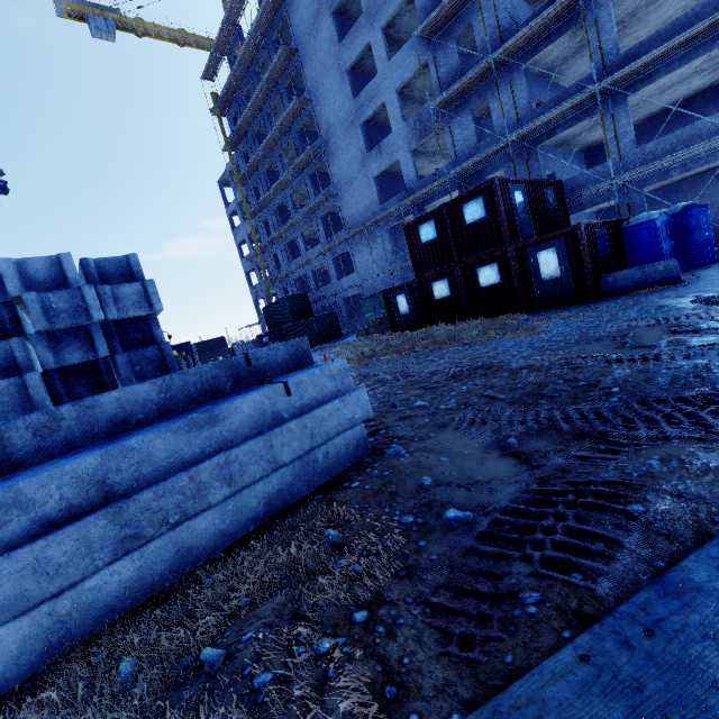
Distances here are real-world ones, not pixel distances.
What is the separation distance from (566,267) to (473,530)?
12.5 meters

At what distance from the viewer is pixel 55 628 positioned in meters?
2.29

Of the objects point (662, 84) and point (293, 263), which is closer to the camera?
point (662, 84)

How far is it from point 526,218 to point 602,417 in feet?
43.9

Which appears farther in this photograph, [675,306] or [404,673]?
[675,306]

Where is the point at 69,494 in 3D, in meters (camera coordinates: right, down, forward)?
(-1.96, 0.91, 2.43)

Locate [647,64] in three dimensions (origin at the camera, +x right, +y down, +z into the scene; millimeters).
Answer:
(11773, -12048, 14688)

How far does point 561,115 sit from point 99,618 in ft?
76.1

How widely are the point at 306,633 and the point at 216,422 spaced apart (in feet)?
6.11

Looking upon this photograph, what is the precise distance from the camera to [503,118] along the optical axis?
60.0ft

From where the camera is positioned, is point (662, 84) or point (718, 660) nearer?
point (718, 660)

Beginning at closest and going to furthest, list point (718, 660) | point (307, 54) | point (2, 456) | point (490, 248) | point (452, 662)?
1. point (718, 660)
2. point (452, 662)
3. point (2, 456)
4. point (490, 248)
5. point (307, 54)

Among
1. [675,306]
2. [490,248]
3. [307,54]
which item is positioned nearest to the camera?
[675,306]

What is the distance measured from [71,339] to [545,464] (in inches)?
189

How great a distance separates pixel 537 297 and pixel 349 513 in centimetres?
1287

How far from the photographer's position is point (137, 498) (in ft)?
8.70

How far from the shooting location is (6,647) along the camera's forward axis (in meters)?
2.14

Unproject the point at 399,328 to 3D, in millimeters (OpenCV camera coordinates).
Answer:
(2146, -1662, 19344)

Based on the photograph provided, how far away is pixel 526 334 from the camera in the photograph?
9117mm

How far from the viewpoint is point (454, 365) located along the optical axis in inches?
309

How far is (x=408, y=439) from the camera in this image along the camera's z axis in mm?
4309

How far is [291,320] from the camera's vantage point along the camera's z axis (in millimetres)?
33469

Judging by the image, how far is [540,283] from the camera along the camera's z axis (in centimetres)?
1318
